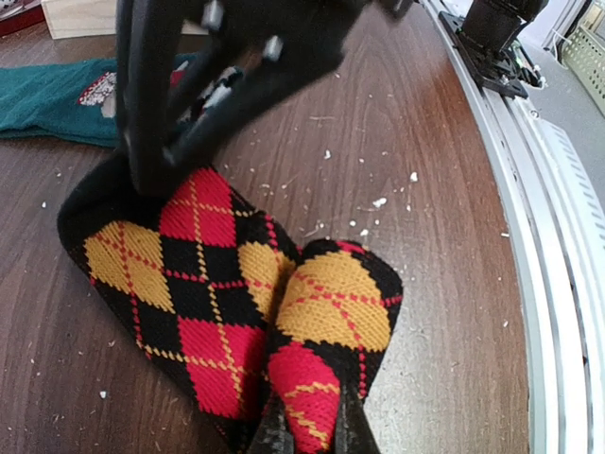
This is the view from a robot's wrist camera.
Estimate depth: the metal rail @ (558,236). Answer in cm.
17.9 cm.

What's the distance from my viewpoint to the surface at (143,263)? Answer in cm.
11.5 cm from the camera.

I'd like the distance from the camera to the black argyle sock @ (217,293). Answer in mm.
It's 114 mm away.

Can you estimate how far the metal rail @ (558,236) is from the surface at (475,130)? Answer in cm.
The distance is about 10.4 cm.

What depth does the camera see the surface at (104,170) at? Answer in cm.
11.2 cm or so.

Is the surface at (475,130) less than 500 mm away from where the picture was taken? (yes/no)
yes

